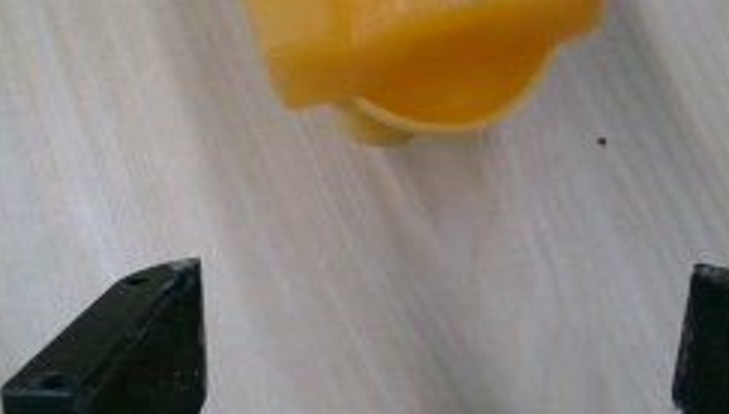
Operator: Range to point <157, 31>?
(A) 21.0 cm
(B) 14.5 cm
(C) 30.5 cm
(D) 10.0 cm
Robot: A
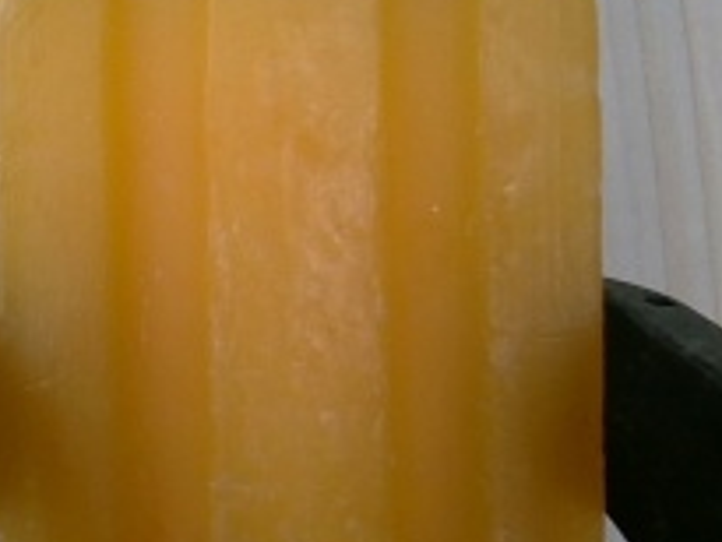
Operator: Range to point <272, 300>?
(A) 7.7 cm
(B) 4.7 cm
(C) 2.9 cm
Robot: A
